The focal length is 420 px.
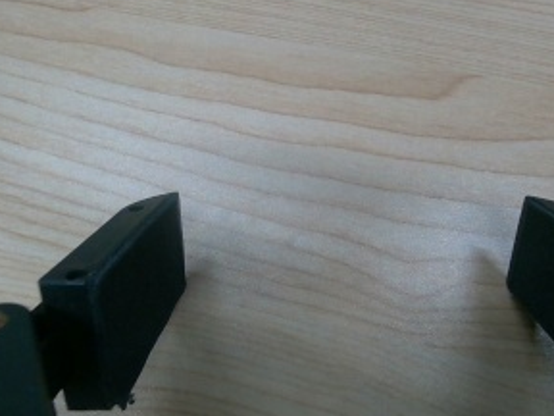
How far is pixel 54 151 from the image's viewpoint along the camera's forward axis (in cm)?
15.3

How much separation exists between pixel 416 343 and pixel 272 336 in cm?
4.3

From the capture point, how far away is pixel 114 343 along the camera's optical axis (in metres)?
0.072

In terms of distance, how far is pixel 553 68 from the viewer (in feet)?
0.494

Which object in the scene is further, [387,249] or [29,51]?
[29,51]

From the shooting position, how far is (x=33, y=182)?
0.149 metres

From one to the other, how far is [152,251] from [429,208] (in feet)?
0.296

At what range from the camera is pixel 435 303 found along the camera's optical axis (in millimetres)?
124

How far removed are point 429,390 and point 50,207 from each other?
133 millimetres

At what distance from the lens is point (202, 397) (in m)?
0.121

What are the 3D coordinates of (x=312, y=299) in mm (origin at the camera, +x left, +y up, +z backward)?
(-11, -28, -128)

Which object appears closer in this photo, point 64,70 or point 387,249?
point 387,249

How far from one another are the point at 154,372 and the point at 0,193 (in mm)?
83

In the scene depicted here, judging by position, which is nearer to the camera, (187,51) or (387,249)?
(387,249)

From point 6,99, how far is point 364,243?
0.143m

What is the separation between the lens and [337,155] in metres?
0.144

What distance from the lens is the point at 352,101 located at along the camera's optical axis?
0.495ft

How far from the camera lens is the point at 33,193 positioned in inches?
5.81

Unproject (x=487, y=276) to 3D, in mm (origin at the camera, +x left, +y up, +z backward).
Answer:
(-65, -21, -125)

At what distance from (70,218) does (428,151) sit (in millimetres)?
123

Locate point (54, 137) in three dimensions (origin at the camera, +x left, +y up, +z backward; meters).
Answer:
(0.080, 0.025, -0.155)
